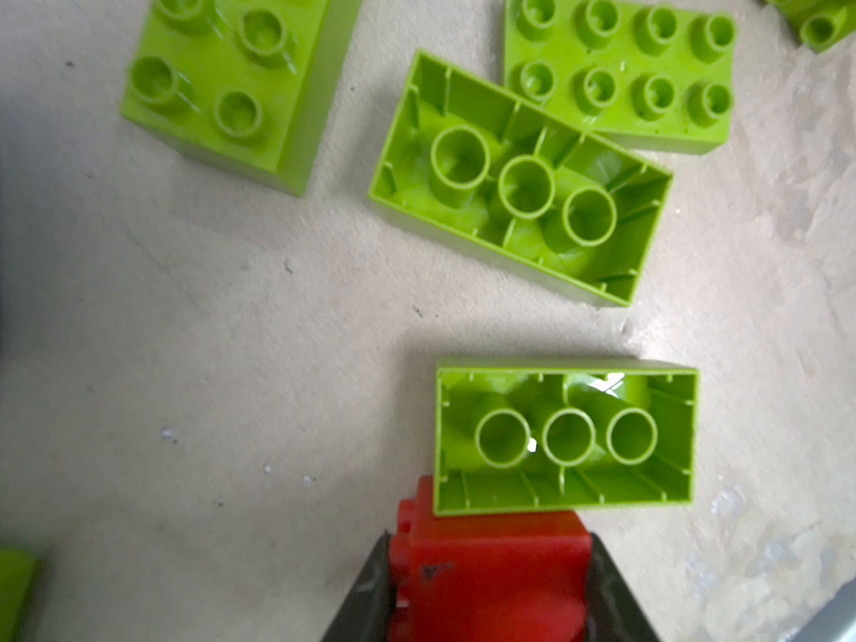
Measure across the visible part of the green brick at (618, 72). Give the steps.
Physical size ≈ 6.0 cm
Opposite edges: (504, 61), (731, 84)
Apparent size = √((731 − 504)² + (84 − 61)²) = 228 px
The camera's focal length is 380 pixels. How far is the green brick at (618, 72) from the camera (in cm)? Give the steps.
Distance from the camera = focal length × physical size ÷ apparent size = 380 × 6.0 ÷ 228 = 10.0 cm
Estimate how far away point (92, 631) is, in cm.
9.9
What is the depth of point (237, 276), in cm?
10.0
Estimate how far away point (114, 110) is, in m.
0.09
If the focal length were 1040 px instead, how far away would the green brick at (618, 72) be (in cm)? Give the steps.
Distance from the camera = focal length × physical size ÷ apparent size = 1040 × 6.0 ÷ 228 = 27.4 cm
